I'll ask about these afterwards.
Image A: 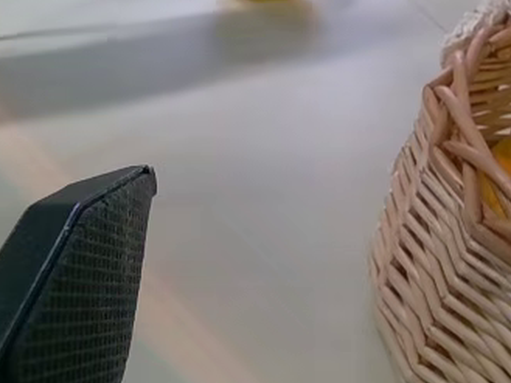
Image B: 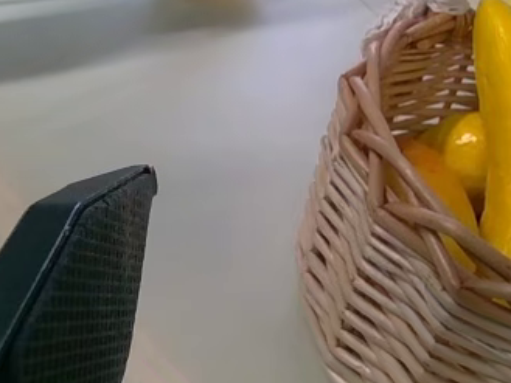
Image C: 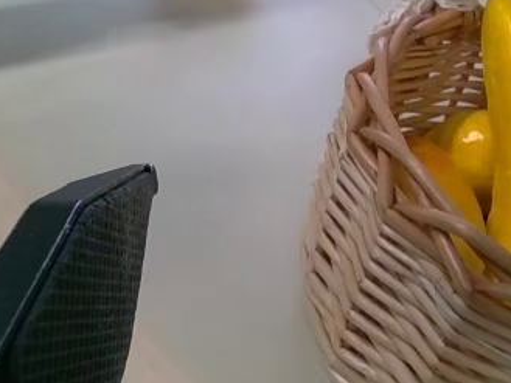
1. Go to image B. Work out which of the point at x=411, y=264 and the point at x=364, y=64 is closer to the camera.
The point at x=411, y=264
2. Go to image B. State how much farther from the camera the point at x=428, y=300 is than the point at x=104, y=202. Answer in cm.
8.3 cm
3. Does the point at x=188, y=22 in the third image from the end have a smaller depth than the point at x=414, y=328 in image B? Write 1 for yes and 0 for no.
0
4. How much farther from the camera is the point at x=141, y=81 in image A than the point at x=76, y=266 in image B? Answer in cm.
29.5 cm
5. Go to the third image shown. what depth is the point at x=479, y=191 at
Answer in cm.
25.9 cm
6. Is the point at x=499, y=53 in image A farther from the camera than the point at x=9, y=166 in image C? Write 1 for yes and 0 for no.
0
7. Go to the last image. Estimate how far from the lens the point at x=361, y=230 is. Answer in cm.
19.2 cm
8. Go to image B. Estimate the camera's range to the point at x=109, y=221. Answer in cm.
8.3 cm
